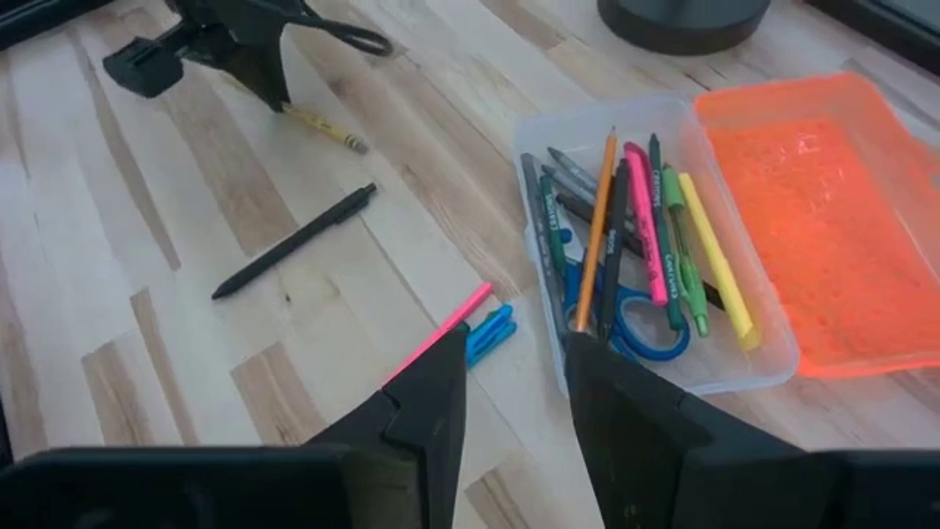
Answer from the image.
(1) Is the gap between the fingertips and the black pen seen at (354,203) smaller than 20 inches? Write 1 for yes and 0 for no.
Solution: 1
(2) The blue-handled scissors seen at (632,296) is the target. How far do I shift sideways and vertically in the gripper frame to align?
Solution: 3.6 inches right / 2.7 inches down
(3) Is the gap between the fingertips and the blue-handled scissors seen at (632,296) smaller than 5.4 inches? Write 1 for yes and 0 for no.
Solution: 0
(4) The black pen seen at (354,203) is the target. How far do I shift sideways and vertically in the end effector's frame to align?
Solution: 4.0 inches left / 1.1 inches down
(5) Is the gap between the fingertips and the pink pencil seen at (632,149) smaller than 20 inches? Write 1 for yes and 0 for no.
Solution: 1
